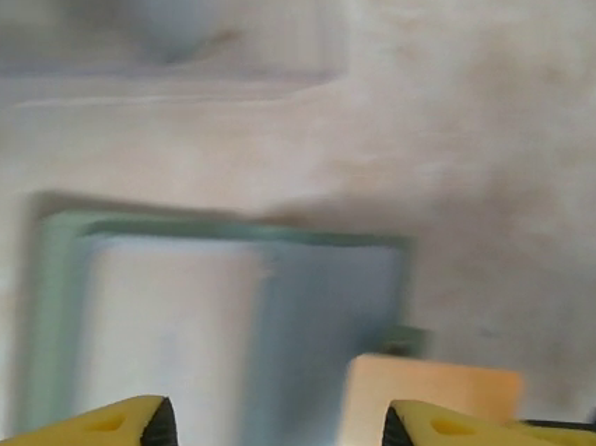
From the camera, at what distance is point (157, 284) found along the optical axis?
172 millimetres

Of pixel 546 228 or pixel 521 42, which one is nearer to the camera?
pixel 521 42

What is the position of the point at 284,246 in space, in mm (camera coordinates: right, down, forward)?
(-5, 9, 202)

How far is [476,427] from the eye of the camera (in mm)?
80

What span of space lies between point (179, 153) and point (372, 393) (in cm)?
9.5

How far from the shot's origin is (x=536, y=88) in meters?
0.308

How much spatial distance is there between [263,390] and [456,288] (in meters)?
0.124

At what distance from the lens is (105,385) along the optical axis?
6.30 inches

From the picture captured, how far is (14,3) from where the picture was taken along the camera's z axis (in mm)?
141

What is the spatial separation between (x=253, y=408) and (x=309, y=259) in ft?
0.195

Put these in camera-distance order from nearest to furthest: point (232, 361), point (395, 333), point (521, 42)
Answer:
1. point (232, 361)
2. point (395, 333)
3. point (521, 42)

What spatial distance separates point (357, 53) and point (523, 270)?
175 mm

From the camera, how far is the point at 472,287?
290 mm

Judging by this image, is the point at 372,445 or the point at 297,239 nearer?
the point at 372,445

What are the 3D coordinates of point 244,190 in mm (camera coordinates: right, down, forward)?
(-19, -11, 193)

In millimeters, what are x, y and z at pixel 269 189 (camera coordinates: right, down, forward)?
(-11, -12, 200)

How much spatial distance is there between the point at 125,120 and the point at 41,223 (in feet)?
0.127

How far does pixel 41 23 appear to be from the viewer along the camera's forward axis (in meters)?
0.145

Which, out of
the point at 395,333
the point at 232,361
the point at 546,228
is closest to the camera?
the point at 232,361

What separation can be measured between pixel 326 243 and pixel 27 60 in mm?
121

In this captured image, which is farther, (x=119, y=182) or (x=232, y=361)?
(x=232, y=361)

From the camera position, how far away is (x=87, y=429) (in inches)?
2.98

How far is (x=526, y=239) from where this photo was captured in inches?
12.60
